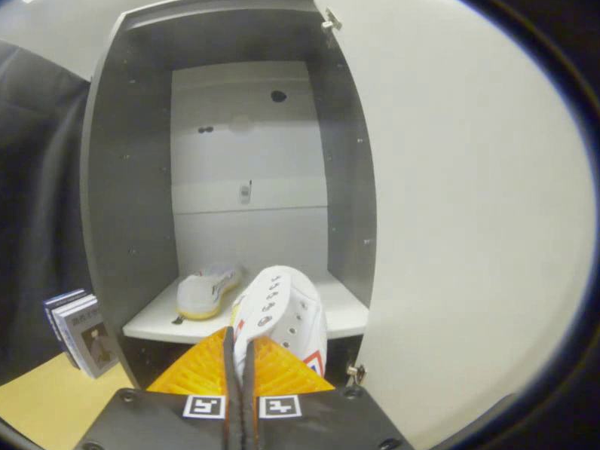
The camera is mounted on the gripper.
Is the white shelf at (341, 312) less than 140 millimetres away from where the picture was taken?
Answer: No
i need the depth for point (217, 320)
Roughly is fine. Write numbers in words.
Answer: Two hundred seventy-nine millimetres
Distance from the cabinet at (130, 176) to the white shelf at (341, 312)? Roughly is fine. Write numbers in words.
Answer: Three hundred seventy-one millimetres
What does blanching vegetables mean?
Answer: Briefly boiling, then chilling them
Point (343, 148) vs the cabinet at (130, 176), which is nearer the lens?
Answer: The cabinet at (130, 176)
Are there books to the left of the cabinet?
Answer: Yes, there are
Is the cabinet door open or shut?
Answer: Open
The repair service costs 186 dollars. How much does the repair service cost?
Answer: The repair service costs 186 dollars.
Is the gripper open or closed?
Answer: The gripper is closed, pinching a white shoe.
